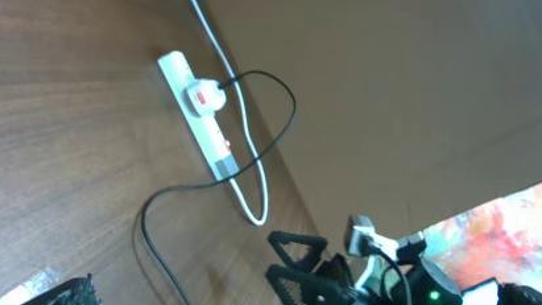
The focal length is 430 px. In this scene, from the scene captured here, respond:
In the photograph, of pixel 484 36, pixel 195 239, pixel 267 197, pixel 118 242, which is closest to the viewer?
pixel 118 242

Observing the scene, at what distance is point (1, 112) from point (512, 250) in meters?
2.887

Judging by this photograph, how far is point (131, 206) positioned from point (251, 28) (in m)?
0.664

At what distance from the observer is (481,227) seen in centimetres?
257.8

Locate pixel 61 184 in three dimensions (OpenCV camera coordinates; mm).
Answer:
(-172, 26, 366)

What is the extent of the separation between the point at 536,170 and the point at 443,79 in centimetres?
30.8

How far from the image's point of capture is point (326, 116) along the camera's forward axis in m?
1.014

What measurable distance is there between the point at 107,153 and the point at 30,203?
4.47 inches

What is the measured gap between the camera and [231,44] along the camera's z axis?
39.97 inches

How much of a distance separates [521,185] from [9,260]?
3.326ft

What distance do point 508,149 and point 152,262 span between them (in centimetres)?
85.2

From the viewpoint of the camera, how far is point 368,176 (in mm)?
1028

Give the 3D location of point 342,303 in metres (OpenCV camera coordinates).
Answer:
(0.077, 0.162, 0.455)

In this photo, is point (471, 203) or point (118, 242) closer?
point (118, 242)

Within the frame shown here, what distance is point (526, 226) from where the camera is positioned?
2.528 metres

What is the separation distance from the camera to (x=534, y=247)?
253.9cm

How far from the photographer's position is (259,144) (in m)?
0.919

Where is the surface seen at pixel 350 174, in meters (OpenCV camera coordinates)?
(0.195, 0.055, 1.037)

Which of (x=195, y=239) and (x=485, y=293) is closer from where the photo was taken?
(x=195, y=239)

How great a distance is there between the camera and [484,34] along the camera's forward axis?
0.900m

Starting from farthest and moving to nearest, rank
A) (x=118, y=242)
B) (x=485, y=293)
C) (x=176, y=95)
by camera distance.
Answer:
(x=485, y=293)
(x=176, y=95)
(x=118, y=242)

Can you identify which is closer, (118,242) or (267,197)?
(118,242)

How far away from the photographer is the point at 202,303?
0.476 meters
